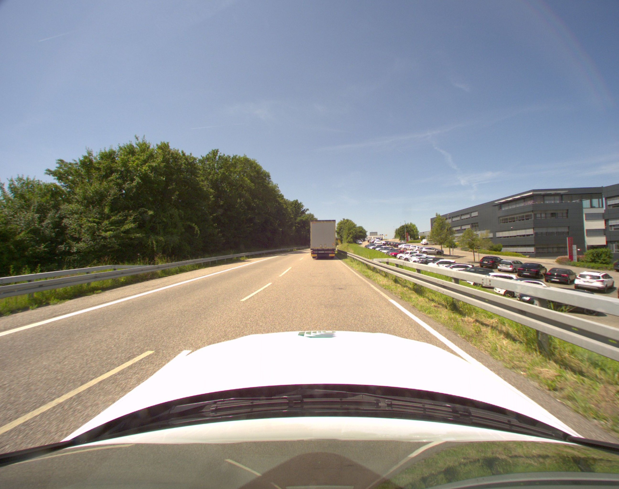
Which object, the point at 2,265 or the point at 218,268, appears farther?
the point at 218,268

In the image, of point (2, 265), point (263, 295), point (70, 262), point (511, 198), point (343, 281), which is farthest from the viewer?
point (511, 198)

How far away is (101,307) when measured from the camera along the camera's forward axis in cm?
617

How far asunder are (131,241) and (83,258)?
256 cm

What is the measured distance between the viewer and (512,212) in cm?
5199

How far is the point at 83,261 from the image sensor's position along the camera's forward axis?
551 inches

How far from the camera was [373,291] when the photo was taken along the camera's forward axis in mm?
7587

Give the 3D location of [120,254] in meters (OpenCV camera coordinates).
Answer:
(-12.91, 0.73, 15.47)

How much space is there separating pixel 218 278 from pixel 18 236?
394 inches

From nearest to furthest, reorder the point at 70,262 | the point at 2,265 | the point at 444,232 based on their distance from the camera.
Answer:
the point at 2,265 < the point at 70,262 < the point at 444,232

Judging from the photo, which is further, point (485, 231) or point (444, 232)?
point (485, 231)

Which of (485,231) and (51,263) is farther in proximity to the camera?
(485,231)

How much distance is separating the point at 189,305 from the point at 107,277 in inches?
259

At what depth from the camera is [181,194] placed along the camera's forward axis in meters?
22.3

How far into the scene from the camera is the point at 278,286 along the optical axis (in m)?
8.55

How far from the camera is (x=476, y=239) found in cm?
3669

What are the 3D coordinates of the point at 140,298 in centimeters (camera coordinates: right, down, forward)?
(-524, 166, 701)

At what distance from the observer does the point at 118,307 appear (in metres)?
5.99

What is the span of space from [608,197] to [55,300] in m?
59.6

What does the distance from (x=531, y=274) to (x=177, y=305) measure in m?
34.4

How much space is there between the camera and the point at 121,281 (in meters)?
10.7

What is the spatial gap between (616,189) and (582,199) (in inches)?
875

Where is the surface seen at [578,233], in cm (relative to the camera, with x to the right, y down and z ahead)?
(5307, -189, 4647)
